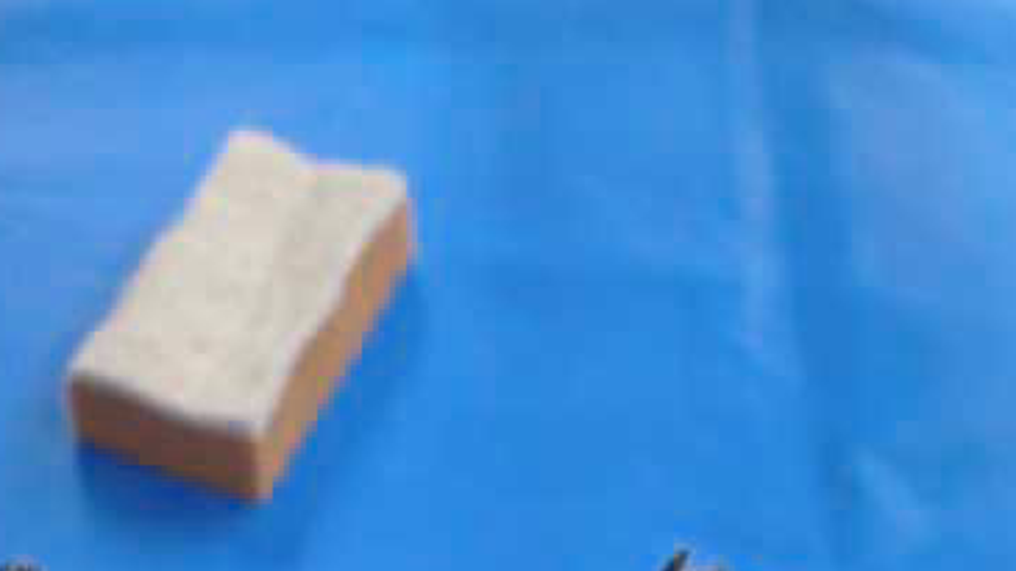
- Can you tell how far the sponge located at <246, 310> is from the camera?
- Around 45.2 cm
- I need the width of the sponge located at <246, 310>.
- Around 6.1 cm
